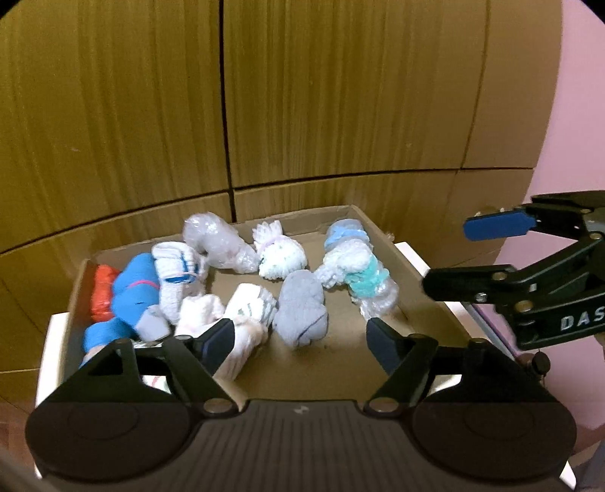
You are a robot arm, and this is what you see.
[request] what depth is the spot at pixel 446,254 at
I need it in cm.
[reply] approx. 49.7 cm
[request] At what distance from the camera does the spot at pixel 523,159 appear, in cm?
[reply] approx. 42.5 cm
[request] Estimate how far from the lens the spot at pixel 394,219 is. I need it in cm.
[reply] approx. 37.6 cm
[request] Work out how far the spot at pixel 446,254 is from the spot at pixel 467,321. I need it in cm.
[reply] approx. 30.4 cm
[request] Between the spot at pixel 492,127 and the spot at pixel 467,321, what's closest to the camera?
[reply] the spot at pixel 467,321
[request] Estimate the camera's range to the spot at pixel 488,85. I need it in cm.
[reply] approx. 28.4 cm
